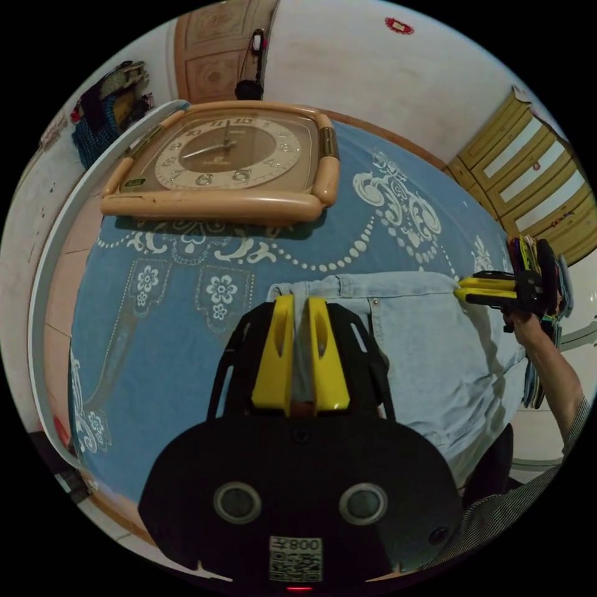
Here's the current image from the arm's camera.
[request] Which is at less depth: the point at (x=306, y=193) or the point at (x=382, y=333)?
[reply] point at (x=306, y=193)
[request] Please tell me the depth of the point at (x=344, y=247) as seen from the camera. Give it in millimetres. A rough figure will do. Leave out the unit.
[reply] 285
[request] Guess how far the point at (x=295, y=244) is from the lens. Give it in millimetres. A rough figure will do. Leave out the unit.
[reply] 266
